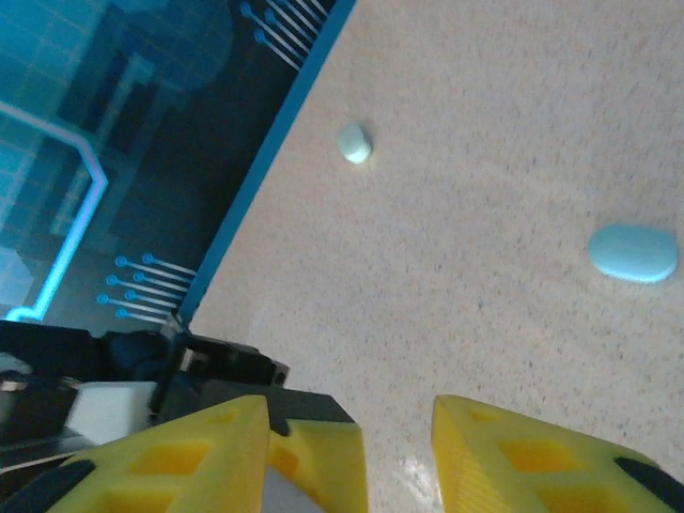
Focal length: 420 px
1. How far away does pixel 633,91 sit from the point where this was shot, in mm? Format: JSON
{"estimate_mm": 377}
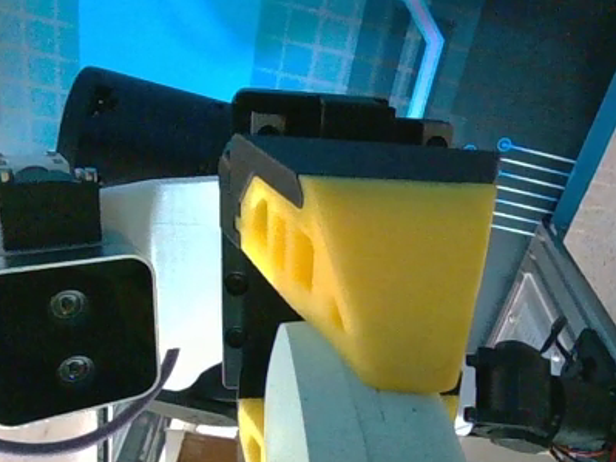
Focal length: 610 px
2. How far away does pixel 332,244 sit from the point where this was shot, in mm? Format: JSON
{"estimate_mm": 97}
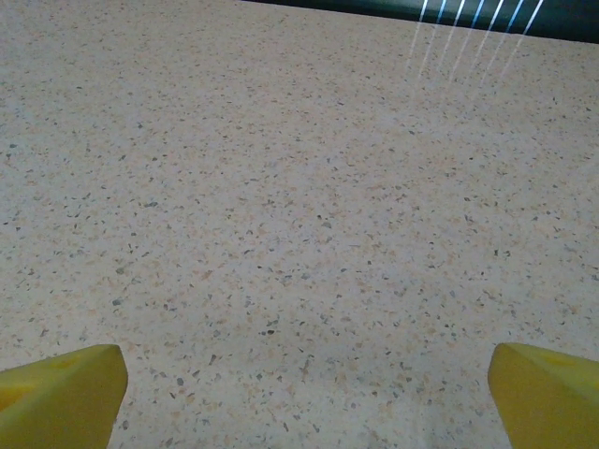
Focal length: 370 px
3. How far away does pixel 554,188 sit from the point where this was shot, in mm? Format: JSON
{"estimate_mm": 234}
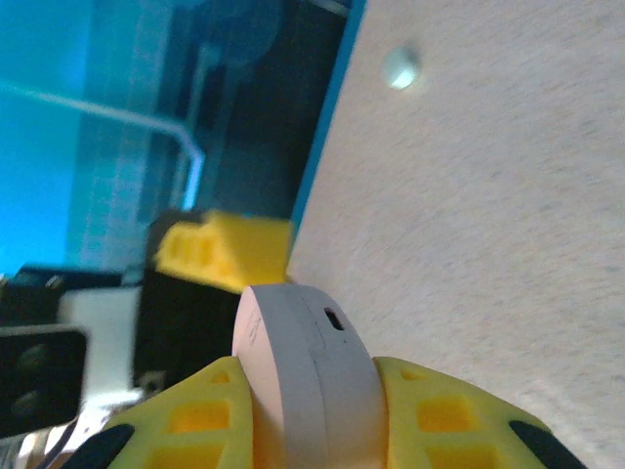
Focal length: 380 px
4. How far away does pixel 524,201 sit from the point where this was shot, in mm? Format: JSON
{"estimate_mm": 340}
